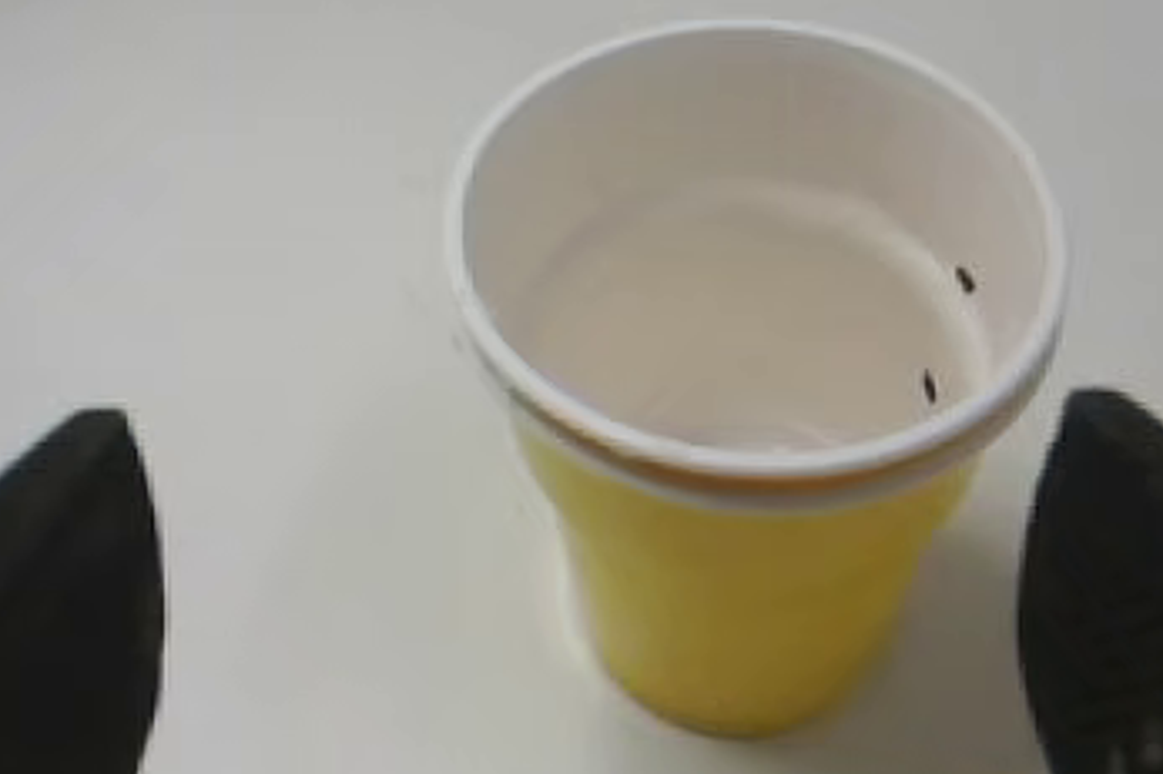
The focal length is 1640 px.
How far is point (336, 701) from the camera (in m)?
0.238
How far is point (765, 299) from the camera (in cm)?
23.0
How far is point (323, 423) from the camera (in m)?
0.272
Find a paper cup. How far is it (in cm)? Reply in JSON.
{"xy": [755, 259], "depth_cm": 22.8}
